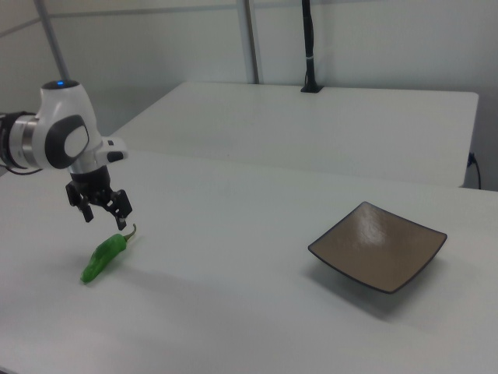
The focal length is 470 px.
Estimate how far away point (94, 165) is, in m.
0.97
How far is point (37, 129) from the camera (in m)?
0.83
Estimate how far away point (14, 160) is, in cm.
85.7
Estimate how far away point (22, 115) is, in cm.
86.7
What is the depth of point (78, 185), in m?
0.99
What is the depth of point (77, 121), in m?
0.87
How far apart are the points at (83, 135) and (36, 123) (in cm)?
8.4
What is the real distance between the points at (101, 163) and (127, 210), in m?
0.13
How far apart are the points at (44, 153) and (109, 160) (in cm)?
16.9
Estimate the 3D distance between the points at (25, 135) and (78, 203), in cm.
28.6
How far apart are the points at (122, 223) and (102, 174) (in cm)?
12.8
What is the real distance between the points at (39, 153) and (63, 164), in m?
0.05
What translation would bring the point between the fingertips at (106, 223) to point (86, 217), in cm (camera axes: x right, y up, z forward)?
-4.5, 1.3, 0.0
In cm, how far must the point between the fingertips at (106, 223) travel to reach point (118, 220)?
5.6
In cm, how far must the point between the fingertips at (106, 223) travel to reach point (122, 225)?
5.6
